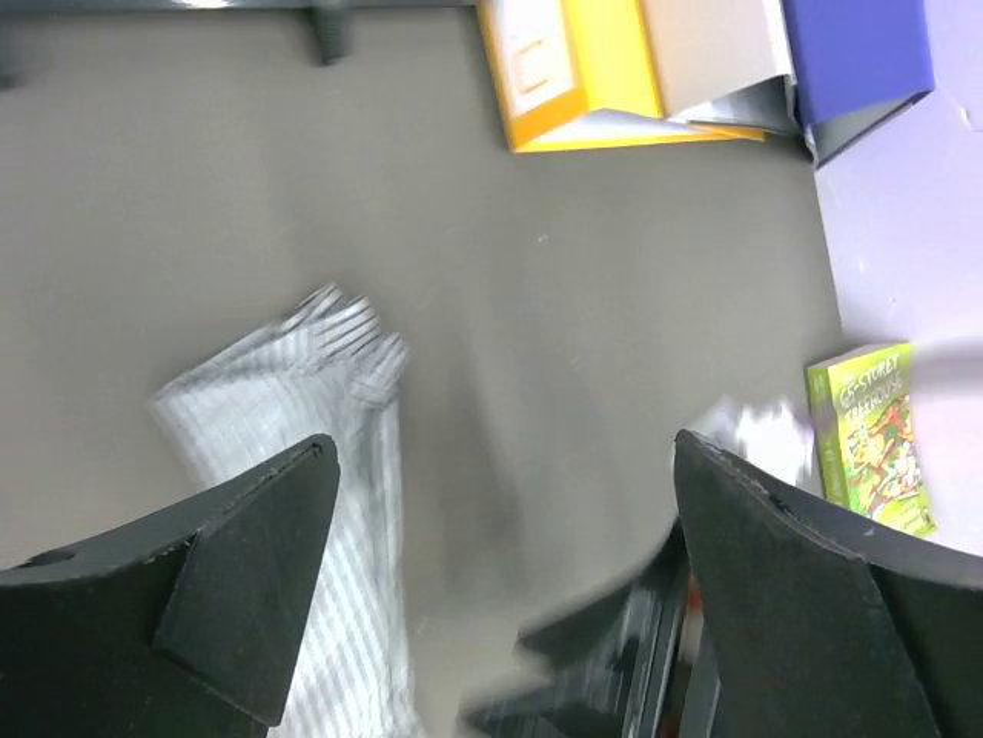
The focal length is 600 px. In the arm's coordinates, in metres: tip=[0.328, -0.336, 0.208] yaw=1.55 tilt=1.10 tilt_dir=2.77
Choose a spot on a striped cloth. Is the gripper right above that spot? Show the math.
Striped cloth: pixel (315, 372)
Spot straight below the gripper: (300, 444)
Offset right in the picture ≈ 0.005 m
Offset up in the picture ≈ 0.037 m
Picture right, in the arm's axes = (cos(yaw), sin(yaw)) = (cos(1.55), sin(1.55)) = (0.021, 1.000)
Picture up, in the arm's axes = (-sin(yaw), cos(yaw)) = (-1.000, 0.021)
Move = offset right * picture right + offset up * picture up = 0.005 * (0.021, 1.000) + 0.037 * (-1.000, 0.021) = (-0.037, 0.006) m
Target = tip + move = (0.328, -0.336) + (-0.037, 0.006) = (0.291, -0.330) m
Distance to move = sqrt((-0.037)^2 + 0.006^2) = 0.037 m
Lined up (within 0.02 m)? 0.037 >= 0.02, so no
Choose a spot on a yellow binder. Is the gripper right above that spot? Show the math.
Yellow binder: pixel (572, 60)
Spot straight below the gripper: (300, 444)
Offset right in the picture ≈ 0.128 m
Offset up in the picture ≈ 0.220 m
Picture right, in the arm's axes = (cos(yaw), sin(yaw)) = (cos(1.55), sin(1.55)) = (0.021, 1.000)
Picture up, in the arm's axes = (-sin(yaw), cos(yaw)) = (-1.000, 0.021)
Move = offset right * picture right + offset up * picture up = 0.128 * (0.021, 1.000) + 0.220 * (-1.000, 0.021) = (-0.217, 0.133) m
Target = tip + move = (0.328, -0.336) + (-0.217, 0.133) = (0.111, -0.203) m
Distance to move = sqrt((-0.217)^2 + 0.133^2) = 0.255 m
Lined up (within 0.02 m)? 0.255 >= 0.02, so no
